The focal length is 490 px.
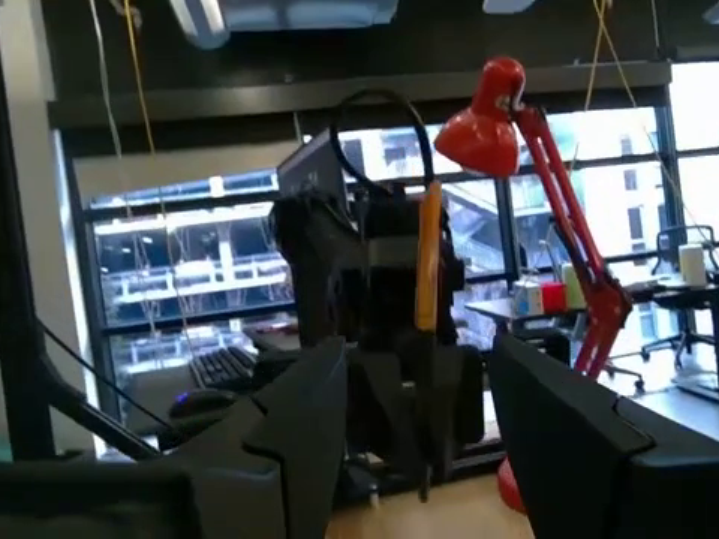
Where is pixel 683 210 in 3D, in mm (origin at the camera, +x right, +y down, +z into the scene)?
(2602, -475, 3755)

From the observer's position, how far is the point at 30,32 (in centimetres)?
320.4

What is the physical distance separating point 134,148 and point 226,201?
2.389 feet

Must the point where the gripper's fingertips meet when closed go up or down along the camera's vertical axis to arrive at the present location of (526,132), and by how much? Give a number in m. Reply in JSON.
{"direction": "up", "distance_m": 0.182}

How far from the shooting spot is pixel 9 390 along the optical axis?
0.60m

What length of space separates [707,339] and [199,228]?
374.2cm

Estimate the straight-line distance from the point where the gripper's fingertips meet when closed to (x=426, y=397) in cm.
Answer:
14.4

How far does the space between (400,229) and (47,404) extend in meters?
0.54

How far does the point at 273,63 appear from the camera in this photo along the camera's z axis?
3.45m

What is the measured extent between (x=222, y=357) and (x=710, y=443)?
133.1 centimetres

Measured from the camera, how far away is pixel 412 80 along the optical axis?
3.52m

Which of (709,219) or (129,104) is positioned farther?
(709,219)

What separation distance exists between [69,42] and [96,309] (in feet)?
5.96

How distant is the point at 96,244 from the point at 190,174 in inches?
32.30

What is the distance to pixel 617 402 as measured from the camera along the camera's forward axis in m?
0.07

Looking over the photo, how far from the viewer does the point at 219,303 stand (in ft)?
11.64

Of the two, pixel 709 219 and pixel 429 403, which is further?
pixel 709 219

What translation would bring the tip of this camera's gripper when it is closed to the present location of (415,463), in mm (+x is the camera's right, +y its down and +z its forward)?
(10, 68, 106)

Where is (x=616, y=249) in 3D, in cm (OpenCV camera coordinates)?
(200.5, -15.8, 368.7)

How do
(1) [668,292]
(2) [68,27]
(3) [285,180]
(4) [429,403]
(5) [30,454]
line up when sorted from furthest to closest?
(2) [68,27] > (1) [668,292] > (3) [285,180] > (5) [30,454] > (4) [429,403]

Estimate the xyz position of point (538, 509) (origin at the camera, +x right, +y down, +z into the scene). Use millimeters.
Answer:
(30, 40, 79)

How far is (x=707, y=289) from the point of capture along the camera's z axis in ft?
8.34

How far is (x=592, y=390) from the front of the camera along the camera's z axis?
0.244 feet

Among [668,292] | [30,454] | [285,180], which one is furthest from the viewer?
[668,292]

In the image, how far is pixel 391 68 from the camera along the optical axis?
11.517ft

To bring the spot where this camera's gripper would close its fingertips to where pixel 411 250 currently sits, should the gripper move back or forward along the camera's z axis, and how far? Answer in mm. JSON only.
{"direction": "forward", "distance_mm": 185}

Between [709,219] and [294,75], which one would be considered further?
[709,219]
